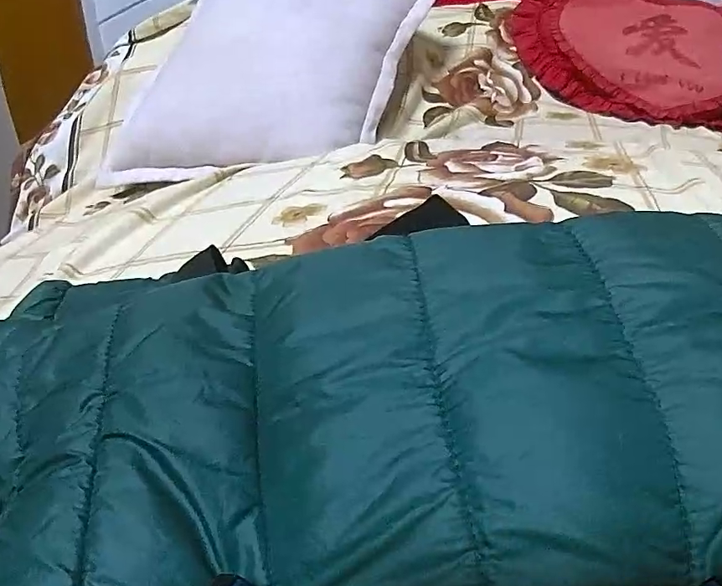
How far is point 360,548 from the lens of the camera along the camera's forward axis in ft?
0.333

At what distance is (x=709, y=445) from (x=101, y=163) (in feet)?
3.119

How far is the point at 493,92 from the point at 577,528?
807 mm

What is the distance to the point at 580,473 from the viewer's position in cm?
10.1

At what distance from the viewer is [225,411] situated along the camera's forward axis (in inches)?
5.27

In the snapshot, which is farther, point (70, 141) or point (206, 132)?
point (70, 141)

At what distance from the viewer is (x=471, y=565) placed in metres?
0.093

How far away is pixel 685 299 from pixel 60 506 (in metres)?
0.192

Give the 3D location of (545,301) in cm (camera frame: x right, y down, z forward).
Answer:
(5.1, 0.1, 13.8)

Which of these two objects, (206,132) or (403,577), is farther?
(206,132)

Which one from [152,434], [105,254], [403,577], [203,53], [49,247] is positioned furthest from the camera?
[203,53]

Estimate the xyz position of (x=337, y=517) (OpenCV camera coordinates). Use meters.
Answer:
(-0.006, 0.049, 0.108)

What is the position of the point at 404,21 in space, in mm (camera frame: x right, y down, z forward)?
(39, -404, 685)

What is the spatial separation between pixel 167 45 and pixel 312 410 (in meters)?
0.933

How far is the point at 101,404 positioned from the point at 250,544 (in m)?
0.069

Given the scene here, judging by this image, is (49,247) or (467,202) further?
(49,247)

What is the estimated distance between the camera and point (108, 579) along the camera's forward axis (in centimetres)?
10.7

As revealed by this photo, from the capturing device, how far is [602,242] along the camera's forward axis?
15.5 centimetres

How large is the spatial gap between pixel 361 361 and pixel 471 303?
3.5 cm

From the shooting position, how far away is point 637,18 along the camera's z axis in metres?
0.732

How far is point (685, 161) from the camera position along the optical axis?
17.39 inches

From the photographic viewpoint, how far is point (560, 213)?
35.4cm

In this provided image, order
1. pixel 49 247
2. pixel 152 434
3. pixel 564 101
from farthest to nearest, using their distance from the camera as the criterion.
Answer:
pixel 564 101
pixel 49 247
pixel 152 434
